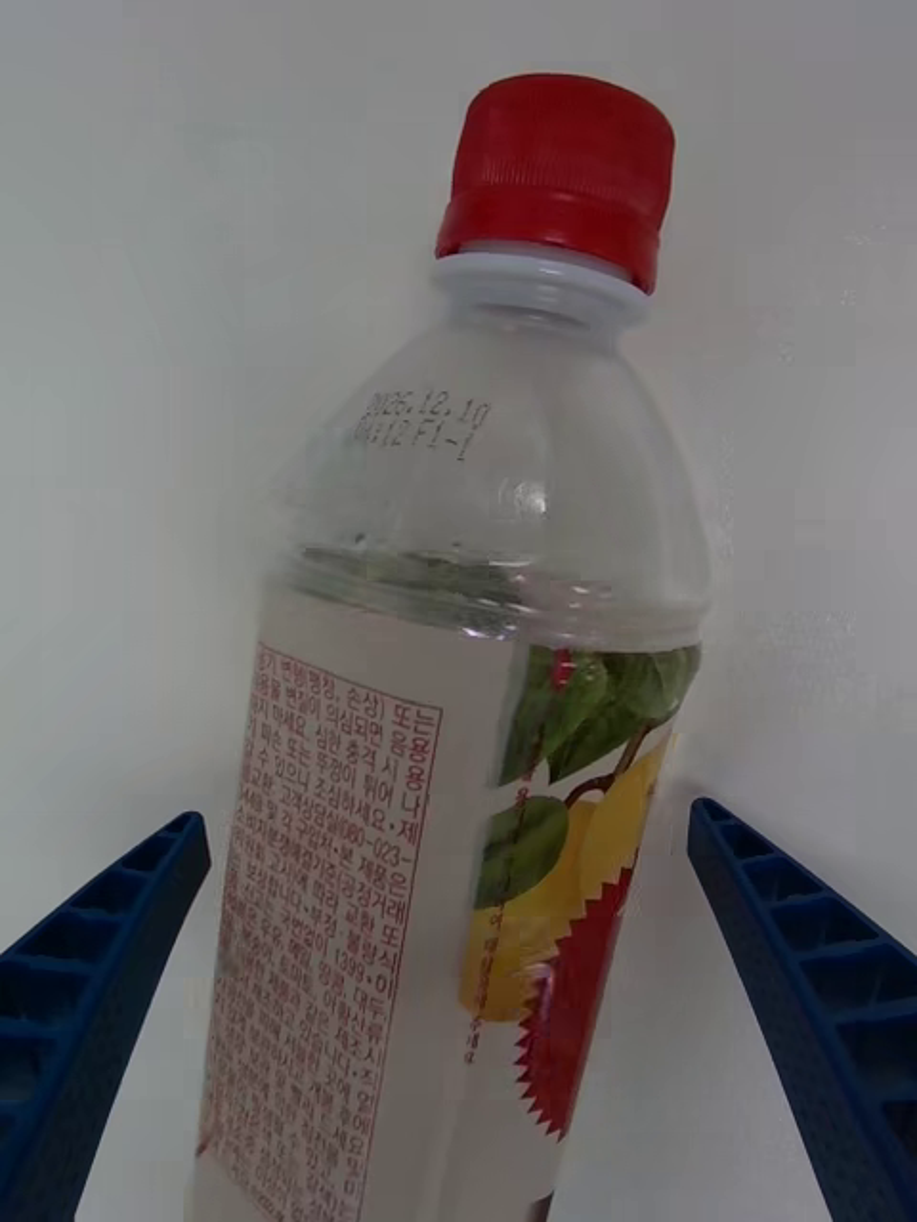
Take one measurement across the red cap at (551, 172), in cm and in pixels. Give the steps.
True span ≈ 2.9 cm
Edge pixels: (457, 157), (670, 193)
Span in the image = √((670 - 457)² + (193 - 157)²) = 216 px
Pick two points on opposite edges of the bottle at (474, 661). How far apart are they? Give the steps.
True span ≈ 5.9 cm
Edge pixels: (260, 630), (684, 692)
Span in the image = √((684 - 260)² + (692 - 630)²) = 429 px
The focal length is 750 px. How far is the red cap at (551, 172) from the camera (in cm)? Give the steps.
Distance from the camera = focal length · true span / span in the image = 750 · 2.9 / 216 = 10.1 cm
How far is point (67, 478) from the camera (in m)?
0.189
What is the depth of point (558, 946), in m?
0.103
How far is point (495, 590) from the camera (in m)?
0.089
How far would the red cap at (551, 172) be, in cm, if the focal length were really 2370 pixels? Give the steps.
Distance from the camera = focal length · true span / span in the image = 2370 · 2.9 / 216 = 31.8 cm
